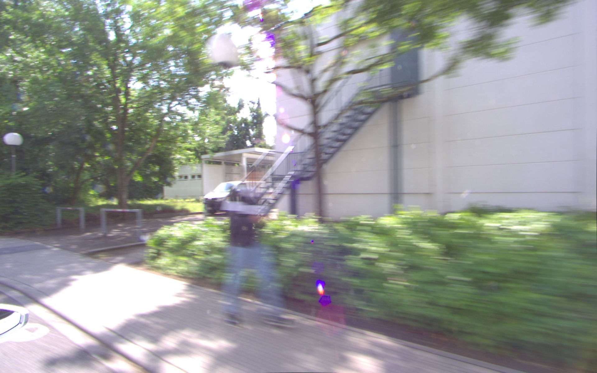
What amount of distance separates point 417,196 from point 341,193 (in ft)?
8.84

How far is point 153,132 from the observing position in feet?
55.3

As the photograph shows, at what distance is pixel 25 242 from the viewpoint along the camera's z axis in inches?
366

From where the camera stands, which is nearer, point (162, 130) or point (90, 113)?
point (90, 113)

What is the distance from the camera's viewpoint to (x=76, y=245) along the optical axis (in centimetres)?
847

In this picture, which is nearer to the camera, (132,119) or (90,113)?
(90,113)

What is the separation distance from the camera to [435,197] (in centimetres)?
941

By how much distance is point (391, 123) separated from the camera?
929 cm

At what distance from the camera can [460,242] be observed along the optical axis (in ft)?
12.4

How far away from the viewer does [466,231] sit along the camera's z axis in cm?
427

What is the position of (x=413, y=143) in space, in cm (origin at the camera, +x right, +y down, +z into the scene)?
(362, -149, 966)

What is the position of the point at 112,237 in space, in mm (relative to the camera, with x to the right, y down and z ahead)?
(-5922, 1395, 9708)

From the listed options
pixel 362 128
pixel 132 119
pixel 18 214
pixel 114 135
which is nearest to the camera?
pixel 362 128

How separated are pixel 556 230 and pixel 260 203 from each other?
167 inches

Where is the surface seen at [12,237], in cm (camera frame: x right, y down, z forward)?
(-990, 149, 1057)

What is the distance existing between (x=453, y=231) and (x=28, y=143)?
63.5 feet

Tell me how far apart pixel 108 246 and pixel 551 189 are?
1169 centimetres

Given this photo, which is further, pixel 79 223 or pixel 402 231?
pixel 79 223

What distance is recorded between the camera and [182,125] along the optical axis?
54.6ft

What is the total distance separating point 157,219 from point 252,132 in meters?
39.4

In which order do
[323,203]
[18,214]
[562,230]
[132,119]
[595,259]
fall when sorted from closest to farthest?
[595,259] < [562,230] < [323,203] < [18,214] < [132,119]

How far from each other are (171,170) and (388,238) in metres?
17.0

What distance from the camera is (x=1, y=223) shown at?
1158 centimetres
